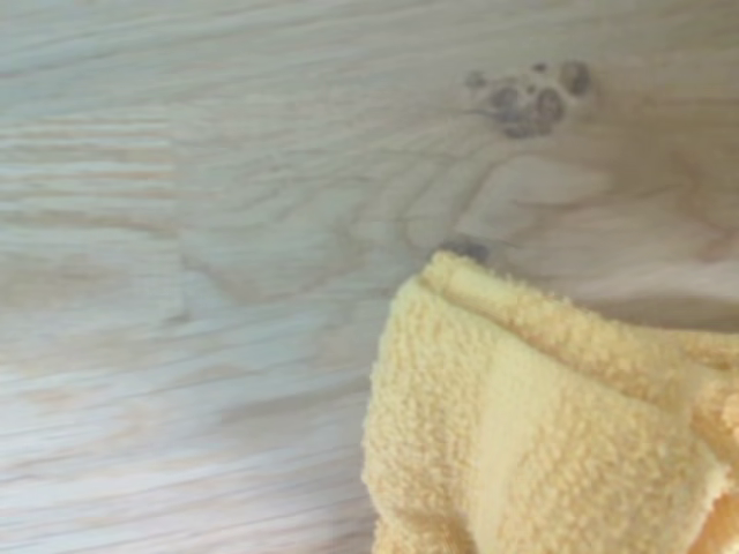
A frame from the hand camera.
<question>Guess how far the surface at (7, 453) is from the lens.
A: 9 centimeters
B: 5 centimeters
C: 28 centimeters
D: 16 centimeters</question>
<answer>D</answer>
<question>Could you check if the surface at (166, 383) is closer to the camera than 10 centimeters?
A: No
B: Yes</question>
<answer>A</answer>
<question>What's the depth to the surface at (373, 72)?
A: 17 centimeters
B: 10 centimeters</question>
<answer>A</answer>
